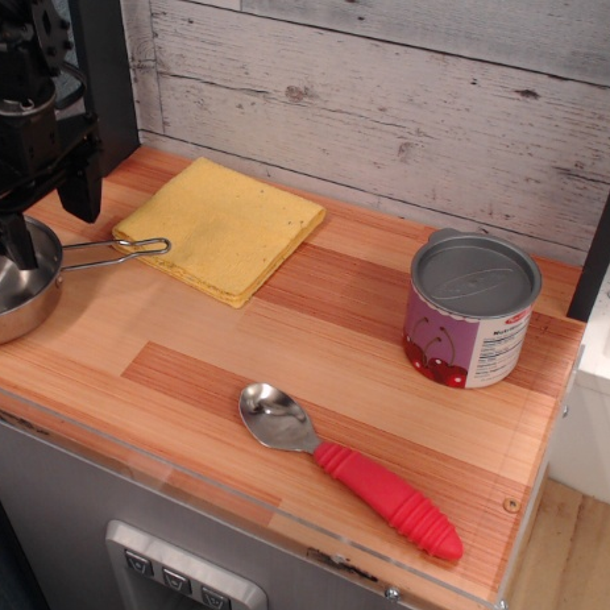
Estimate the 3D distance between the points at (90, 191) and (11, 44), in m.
0.122
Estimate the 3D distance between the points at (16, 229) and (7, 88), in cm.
8.3
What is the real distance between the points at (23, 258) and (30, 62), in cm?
12.4
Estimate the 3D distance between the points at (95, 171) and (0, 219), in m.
0.073
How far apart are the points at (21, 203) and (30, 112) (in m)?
0.067
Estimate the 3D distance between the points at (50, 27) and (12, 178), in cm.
8.8
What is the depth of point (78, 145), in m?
0.486
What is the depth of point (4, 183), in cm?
44.6
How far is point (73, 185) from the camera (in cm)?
50.6
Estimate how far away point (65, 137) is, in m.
0.474
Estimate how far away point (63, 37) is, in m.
0.424
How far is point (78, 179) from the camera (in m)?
0.498
